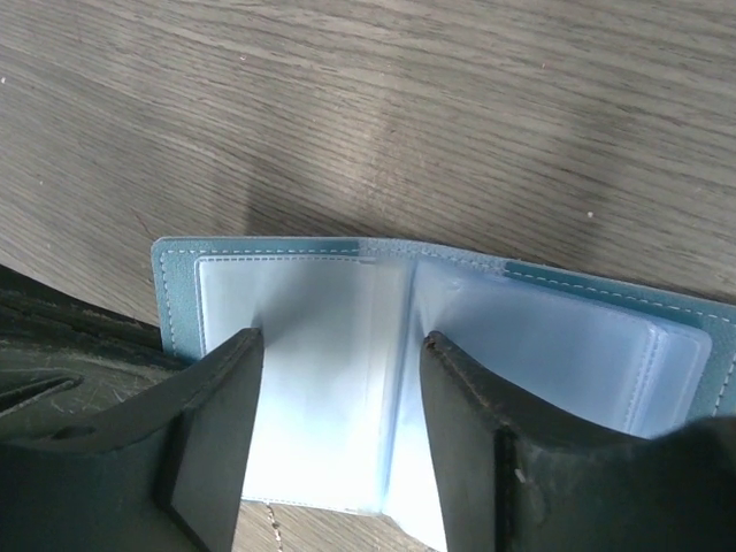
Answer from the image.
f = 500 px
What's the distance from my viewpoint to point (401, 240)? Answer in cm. The depth is 14.7 centimetres.
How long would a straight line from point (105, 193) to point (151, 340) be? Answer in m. ~0.087 metres
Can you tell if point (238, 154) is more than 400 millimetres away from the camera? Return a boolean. false
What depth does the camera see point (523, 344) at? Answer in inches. 5.3 inches.
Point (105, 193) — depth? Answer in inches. That's 7.9 inches.
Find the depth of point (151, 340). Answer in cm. The camera is 14.8 centimetres from point (151, 340).
